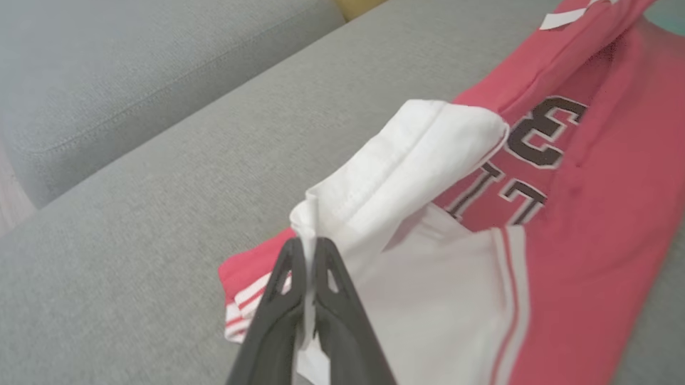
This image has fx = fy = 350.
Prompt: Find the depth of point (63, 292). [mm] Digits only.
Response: 216

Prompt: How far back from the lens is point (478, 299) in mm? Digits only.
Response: 181

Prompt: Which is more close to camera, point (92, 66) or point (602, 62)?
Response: point (602, 62)

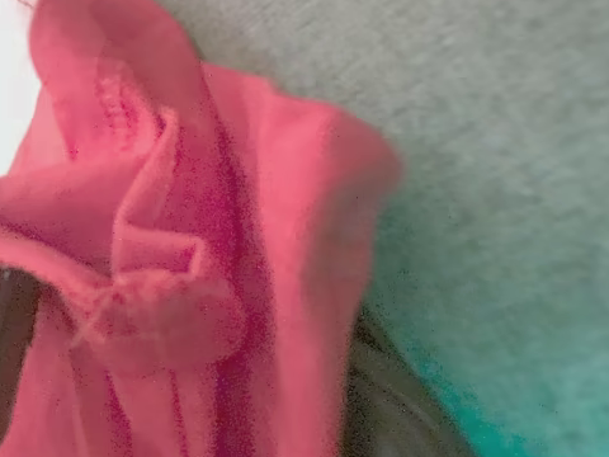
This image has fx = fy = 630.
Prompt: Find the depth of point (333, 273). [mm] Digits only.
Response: 88

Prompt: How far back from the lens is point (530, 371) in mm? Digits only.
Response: 80

